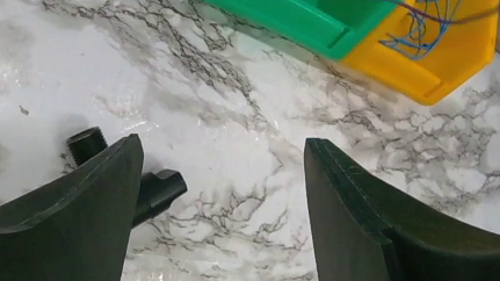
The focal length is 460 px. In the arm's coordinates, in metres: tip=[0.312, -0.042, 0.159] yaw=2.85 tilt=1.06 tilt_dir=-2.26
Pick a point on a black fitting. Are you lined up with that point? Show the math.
Black fitting: at (161, 188)
Going straight down, the gripper lands at: (104, 138)
Error right in the picture ≈ 0.032 m
Error up in the picture ≈ -0.029 m
Picture right, in the arm's axes = (cos(yaw), sin(yaw)) = (cos(2.85), sin(2.85)) = (-0.958, 0.287)
Picture up, in the arm's axes = (-sin(yaw), cos(yaw)) = (-0.287, -0.958)
Move = error right × picture right + error up × picture up = 0.032 × (-0.958, 0.287) + (-0.029) × (-0.287, -0.958) = (-0.022, 0.037) m
Goal = tip + move = (0.312, -0.042) + (-0.022, 0.037) = (0.290, -0.005) m
Length of the move = √((-0.022)² + 0.037²) = 0.043 m
Lined up (within 0.02 m)? 0.043 ≥ 0.02, so no
